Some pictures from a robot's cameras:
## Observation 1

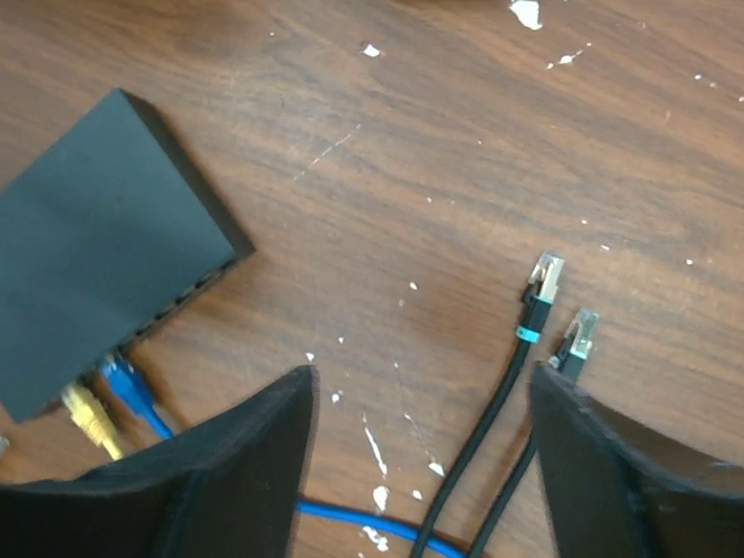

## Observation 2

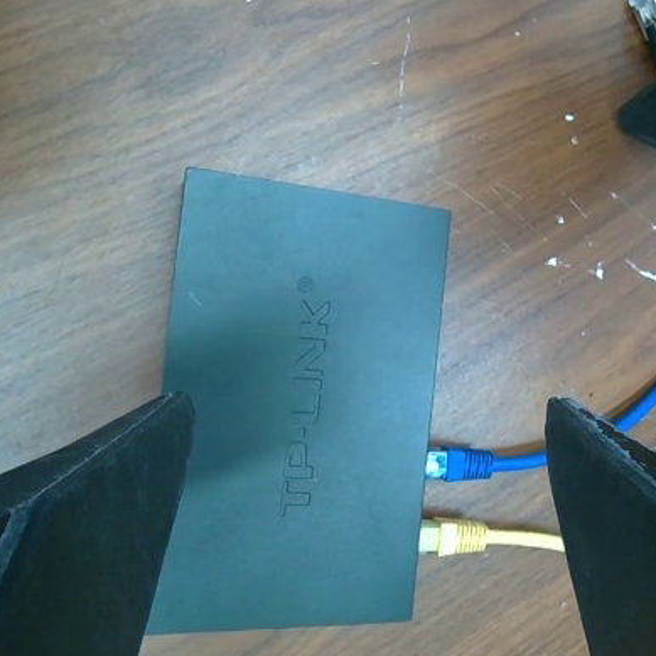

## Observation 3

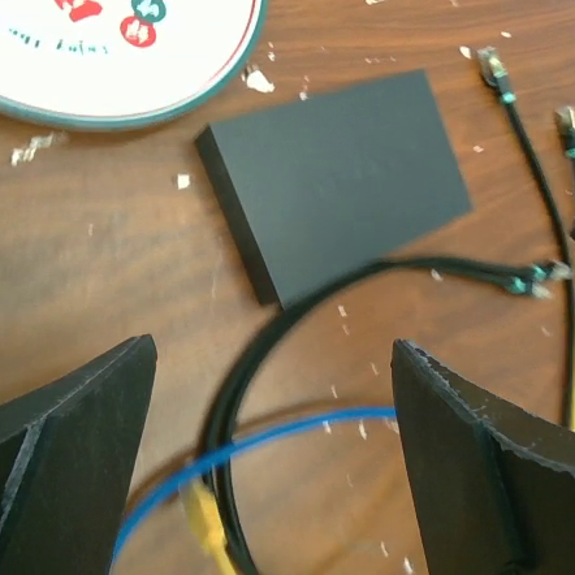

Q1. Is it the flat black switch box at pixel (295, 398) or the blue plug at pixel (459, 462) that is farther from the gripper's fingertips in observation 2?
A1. The blue plug.

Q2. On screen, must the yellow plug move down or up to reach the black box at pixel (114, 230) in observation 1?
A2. Up.

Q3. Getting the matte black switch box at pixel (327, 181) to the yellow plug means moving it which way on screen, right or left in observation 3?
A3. Left.

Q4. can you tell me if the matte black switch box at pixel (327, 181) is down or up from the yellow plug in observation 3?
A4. Up.

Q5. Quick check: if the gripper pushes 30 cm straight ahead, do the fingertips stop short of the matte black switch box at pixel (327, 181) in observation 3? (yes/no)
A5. No.

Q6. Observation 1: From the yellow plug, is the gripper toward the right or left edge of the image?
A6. Right.

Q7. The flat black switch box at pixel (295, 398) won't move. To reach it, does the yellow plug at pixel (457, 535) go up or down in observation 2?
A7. Up.

